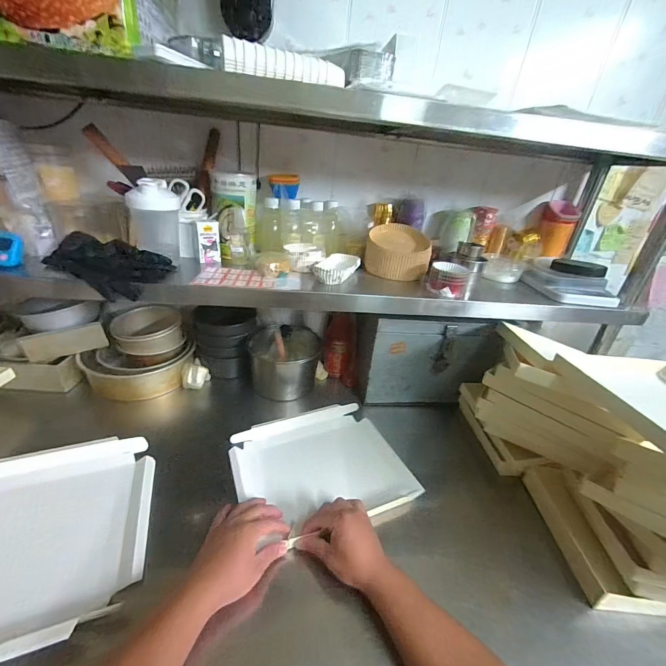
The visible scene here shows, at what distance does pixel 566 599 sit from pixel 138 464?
29.07 inches

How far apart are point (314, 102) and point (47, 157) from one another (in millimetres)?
579

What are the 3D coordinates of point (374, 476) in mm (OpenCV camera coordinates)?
(83, 285, 651)

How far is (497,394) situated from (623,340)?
0.52 meters

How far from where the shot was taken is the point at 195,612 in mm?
401

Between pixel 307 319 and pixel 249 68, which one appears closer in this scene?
pixel 249 68

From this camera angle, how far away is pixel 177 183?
2.222 feet

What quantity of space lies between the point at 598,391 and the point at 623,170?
735 mm

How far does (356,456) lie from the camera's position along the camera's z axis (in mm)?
696

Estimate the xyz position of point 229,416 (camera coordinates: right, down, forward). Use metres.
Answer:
(-0.279, 0.225, 0.880)

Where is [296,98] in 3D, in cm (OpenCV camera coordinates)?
(-8.0, -51.8, 72.2)

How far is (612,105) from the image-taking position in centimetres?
79.8

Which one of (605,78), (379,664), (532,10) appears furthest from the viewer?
(605,78)

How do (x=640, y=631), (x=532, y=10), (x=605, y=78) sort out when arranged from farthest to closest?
(x=605, y=78) → (x=532, y=10) → (x=640, y=631)

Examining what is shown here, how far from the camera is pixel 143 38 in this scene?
492mm

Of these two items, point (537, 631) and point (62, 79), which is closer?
point (537, 631)

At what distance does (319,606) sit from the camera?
0.46 meters

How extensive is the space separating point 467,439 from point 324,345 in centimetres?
43.7

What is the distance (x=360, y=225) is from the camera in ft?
2.60

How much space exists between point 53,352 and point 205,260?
41.1 cm

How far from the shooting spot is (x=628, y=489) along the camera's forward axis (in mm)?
443

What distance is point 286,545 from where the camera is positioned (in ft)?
1.66
